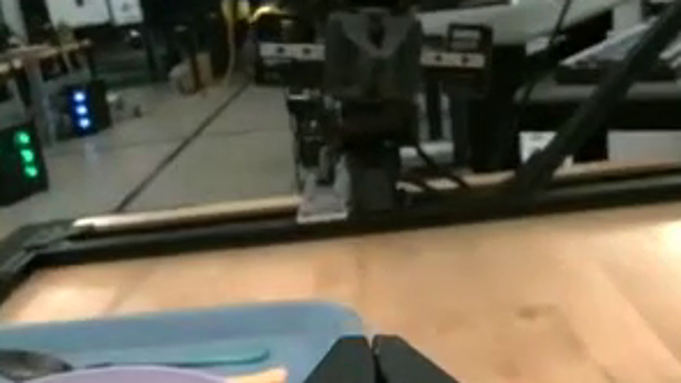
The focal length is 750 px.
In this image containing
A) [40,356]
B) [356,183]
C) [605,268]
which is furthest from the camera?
[356,183]

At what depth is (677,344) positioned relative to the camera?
1.552 ft

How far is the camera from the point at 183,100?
6.971 metres

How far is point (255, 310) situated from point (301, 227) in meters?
0.213

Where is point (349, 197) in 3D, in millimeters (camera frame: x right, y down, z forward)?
(9, 8, 784)

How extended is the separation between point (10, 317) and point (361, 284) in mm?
321

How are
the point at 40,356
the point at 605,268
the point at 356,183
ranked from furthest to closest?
the point at 356,183 → the point at 605,268 → the point at 40,356

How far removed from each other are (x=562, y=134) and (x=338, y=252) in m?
0.245

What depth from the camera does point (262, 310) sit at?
1.831 feet

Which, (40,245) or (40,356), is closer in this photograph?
(40,356)

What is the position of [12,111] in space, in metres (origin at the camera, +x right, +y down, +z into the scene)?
(-2.342, -0.561, 5.292)

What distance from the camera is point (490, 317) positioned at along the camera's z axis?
54.7 centimetres

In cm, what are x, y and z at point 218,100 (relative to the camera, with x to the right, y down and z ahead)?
(-113.7, -82.7, 695.0)

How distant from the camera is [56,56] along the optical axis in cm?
617.1

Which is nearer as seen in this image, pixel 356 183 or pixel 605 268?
pixel 605 268

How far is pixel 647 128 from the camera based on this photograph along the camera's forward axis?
0.953 meters

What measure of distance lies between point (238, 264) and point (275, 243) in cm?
5.9

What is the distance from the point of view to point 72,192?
4.813 metres

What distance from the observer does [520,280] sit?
0.602 m

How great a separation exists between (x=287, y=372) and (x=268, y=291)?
15.8cm

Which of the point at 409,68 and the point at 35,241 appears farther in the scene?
the point at 35,241

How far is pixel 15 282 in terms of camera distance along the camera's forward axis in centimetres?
72.6

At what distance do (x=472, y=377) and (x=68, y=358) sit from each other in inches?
11.94
